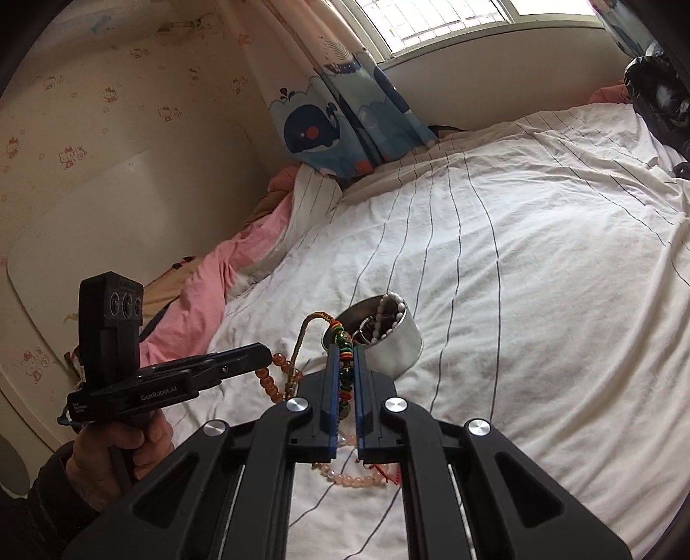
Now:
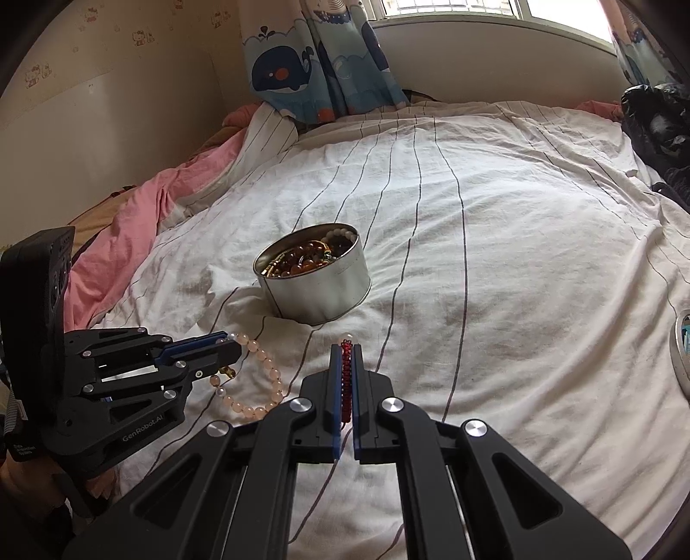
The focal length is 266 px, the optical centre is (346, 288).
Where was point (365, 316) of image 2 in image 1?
[418, 377]
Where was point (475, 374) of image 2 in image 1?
[505, 418]
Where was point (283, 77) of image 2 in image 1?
[314, 135]
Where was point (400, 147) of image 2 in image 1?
[438, 193]
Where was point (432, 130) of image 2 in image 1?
[464, 167]
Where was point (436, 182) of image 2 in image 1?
[473, 231]
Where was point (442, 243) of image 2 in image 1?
[480, 300]
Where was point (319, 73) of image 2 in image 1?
[347, 126]
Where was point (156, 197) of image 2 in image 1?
[219, 271]
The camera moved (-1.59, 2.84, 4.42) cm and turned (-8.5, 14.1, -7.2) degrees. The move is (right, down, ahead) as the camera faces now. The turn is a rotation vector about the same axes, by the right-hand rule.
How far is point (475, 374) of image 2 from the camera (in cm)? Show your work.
Match in image 1: (505, 418)
Lens distortion: too large to triangulate
Depth ≈ 14.2 cm
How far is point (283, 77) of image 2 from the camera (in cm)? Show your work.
Match in image 1: (314, 135)
Lens distortion: too large to triangulate
Depth ≈ 74.8 cm
